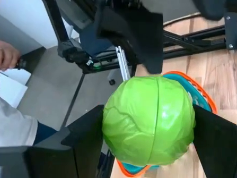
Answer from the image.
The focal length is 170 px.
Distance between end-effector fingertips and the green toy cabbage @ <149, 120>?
27 mm
